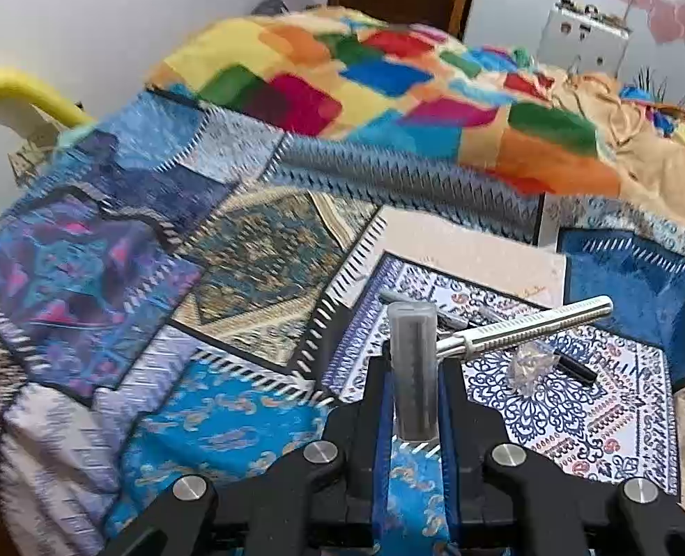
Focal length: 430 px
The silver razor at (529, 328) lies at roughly 13.6 centimetres from the camera.
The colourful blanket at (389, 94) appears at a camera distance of 68.5 centimetres.
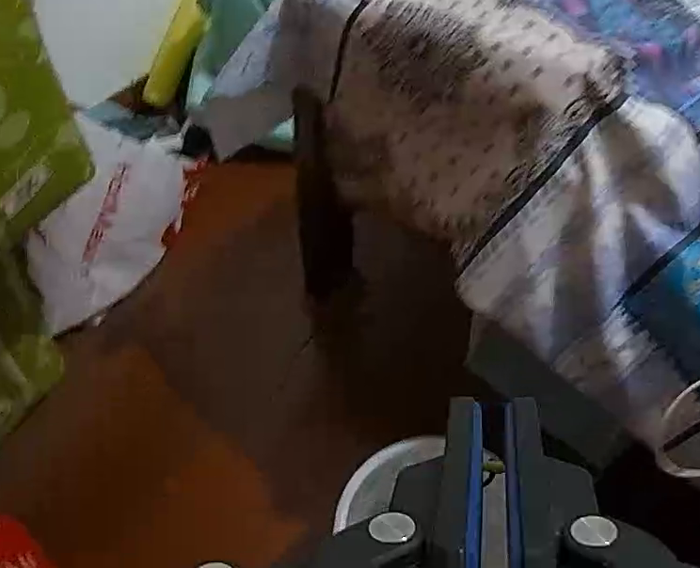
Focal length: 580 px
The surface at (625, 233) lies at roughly 38.2 centimetres from the camera.
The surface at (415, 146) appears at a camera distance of 45.5 centimetres.
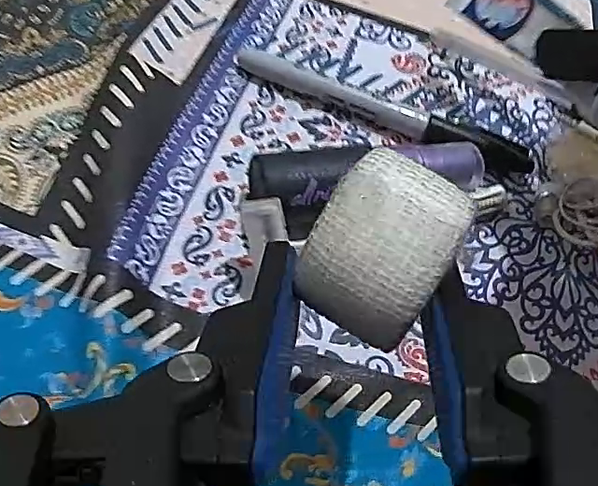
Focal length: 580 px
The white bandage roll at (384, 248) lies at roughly 10.1 centimetres from the camera.
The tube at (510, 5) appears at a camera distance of 19.8 centimetres.
